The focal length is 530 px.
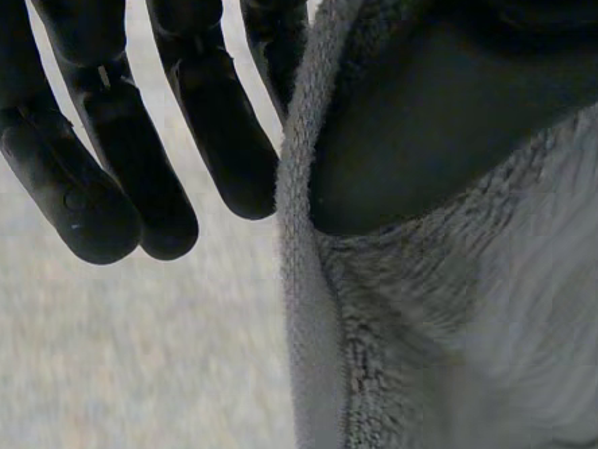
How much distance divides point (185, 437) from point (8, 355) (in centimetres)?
19.9

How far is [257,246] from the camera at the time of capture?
0.601 m

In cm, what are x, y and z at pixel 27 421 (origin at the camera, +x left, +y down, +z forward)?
(26.9, 19.5, 48.9)

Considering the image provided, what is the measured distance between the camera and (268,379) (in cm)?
57.8

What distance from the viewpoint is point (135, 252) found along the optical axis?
553 mm

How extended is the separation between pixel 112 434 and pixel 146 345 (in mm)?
96

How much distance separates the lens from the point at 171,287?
1.837ft

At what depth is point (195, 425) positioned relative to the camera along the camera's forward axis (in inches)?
21.37

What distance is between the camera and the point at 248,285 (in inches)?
23.20

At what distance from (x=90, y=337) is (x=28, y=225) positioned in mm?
132

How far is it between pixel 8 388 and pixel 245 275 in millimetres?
270

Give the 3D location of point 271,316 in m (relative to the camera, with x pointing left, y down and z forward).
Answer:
(0.032, 0.104, 0.593)

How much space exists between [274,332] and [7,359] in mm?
279

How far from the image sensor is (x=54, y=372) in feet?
1.656

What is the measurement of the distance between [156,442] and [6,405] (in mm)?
155

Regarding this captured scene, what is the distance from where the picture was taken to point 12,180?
52.2 centimetres

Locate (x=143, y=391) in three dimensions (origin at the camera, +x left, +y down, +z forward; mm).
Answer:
(163, 175, 531)

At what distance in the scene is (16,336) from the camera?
499 millimetres
